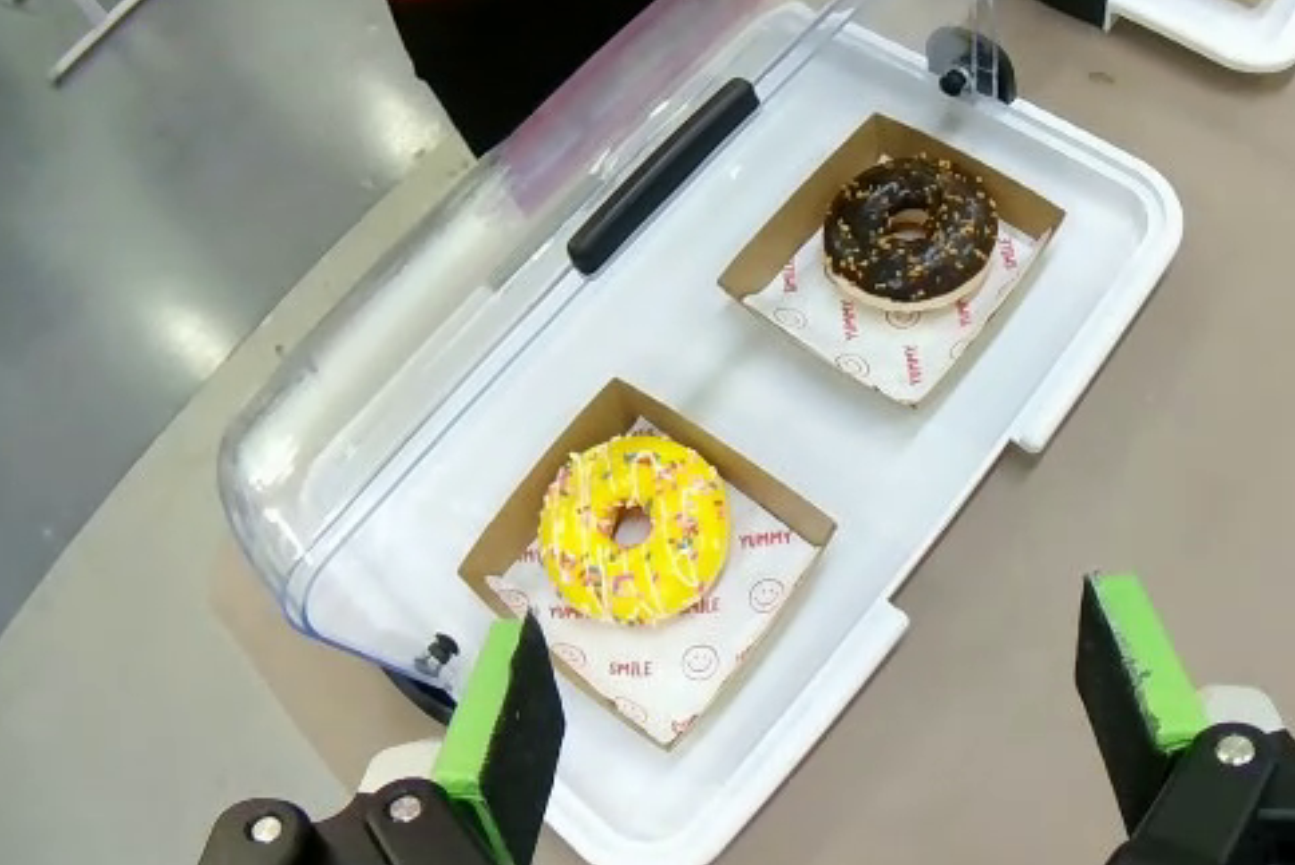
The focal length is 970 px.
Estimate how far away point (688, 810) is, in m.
0.401
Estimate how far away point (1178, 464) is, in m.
0.458
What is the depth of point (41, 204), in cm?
208.9
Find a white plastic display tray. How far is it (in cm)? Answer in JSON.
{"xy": [648, 815], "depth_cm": 40.2}
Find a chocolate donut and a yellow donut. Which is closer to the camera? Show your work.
Chocolate donut: pixel (911, 226), depth ≈ 51.7 cm
Yellow donut: pixel (643, 582), depth ≈ 43.6 cm
Comparison: 43.6 < 51.7
Answer: yellow donut
